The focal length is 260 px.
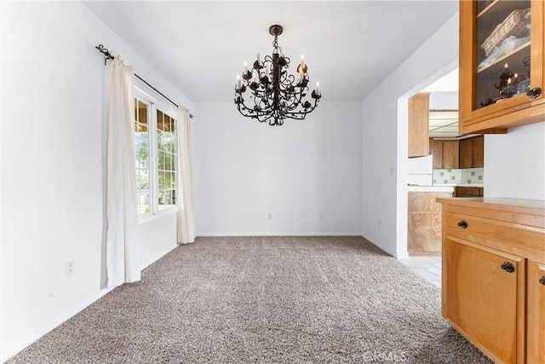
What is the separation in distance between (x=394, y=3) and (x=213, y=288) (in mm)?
3031

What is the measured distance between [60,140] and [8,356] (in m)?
1.43

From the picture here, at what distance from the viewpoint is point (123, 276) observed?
252cm

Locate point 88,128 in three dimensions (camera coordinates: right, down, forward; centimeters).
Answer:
(-160, -47, 228)

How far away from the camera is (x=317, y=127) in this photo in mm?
5016

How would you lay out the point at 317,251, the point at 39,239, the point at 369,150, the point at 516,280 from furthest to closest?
the point at 369,150 > the point at 317,251 > the point at 39,239 > the point at 516,280

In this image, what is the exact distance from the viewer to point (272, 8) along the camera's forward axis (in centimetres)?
224

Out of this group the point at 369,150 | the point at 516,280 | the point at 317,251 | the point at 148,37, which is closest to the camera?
the point at 516,280

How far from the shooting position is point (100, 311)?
7.04 ft

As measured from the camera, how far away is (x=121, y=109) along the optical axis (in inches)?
99.4

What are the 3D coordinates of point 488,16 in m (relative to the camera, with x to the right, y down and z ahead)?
(1.33, -1.01, 1.61)

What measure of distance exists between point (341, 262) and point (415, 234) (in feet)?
3.90

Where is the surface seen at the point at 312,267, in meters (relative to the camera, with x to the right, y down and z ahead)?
(0.49, 1.05, 3.24)

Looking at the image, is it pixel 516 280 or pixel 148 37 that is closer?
pixel 516 280

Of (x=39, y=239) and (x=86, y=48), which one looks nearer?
(x=39, y=239)

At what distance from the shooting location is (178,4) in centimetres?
219

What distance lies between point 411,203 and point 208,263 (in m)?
2.91

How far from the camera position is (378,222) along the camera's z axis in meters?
4.26

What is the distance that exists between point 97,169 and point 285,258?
2.44 m

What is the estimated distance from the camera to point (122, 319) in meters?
2.03

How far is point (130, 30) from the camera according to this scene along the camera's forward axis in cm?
257

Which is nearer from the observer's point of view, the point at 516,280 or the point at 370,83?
the point at 516,280

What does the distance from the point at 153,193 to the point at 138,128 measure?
89 centimetres
